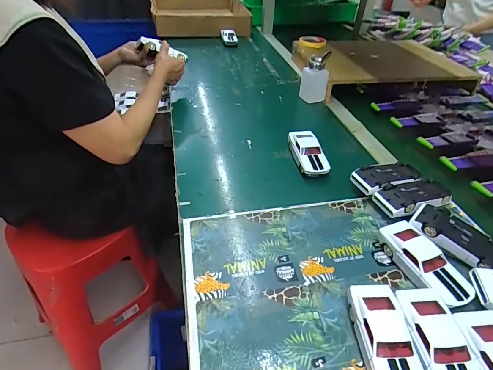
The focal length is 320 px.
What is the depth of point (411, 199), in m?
0.51
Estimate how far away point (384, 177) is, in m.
0.54
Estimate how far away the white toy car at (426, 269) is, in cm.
42.6
